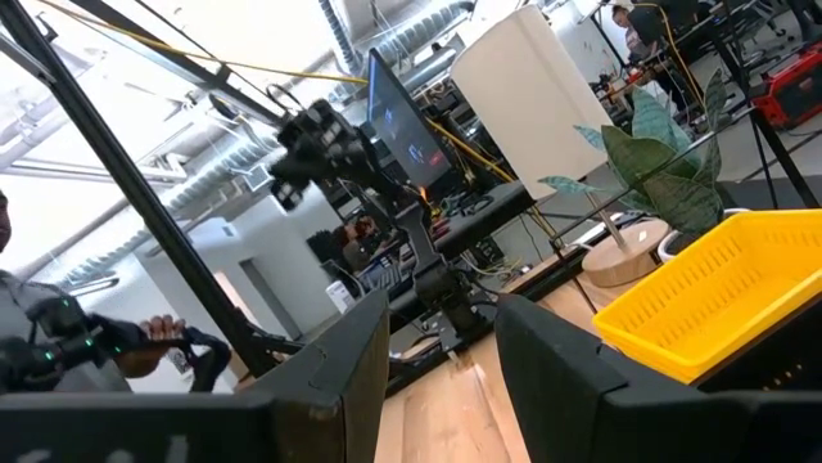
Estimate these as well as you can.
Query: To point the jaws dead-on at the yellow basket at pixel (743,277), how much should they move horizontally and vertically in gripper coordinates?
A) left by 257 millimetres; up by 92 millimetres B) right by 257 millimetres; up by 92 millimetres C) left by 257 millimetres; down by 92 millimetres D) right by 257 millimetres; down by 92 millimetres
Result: D)
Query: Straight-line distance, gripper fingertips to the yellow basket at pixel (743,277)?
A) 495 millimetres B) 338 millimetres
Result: B)
